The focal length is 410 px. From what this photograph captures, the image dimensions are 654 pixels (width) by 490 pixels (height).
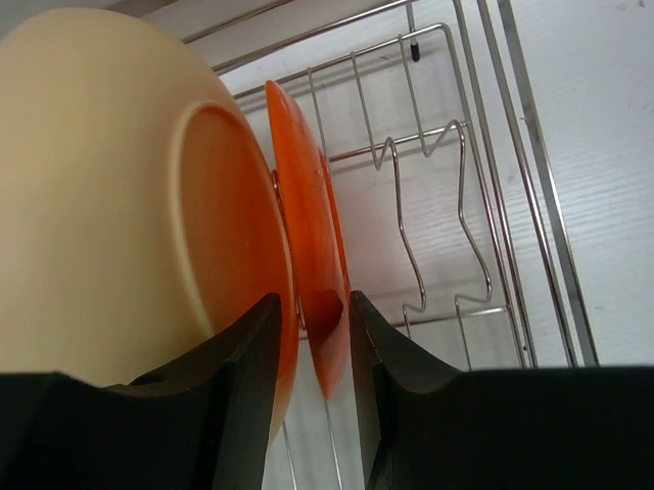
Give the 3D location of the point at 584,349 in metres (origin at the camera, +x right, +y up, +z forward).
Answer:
(0.148, -0.059, 0.232)

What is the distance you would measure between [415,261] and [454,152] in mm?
74

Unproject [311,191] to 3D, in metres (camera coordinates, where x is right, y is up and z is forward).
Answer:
(-0.007, 0.022, 0.158)

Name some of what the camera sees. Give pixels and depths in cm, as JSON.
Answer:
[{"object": "tan-yellow plate", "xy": [92, 184], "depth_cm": 11.1}]

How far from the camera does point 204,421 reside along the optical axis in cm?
6.0

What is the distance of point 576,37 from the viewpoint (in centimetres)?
23.9

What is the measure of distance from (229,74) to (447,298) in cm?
22.8

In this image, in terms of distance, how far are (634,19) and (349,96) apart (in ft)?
0.56

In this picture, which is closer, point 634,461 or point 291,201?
point 634,461

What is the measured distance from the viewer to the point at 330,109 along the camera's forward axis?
11.13 inches

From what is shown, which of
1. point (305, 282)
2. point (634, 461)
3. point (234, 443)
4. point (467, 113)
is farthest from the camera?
point (467, 113)

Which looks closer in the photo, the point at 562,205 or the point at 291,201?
the point at 291,201

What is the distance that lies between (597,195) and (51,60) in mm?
265

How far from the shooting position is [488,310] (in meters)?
0.25

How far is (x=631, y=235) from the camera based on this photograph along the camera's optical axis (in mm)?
227

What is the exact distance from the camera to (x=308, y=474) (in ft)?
0.91

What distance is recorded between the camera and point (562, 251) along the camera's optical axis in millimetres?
237

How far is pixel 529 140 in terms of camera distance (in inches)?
9.62
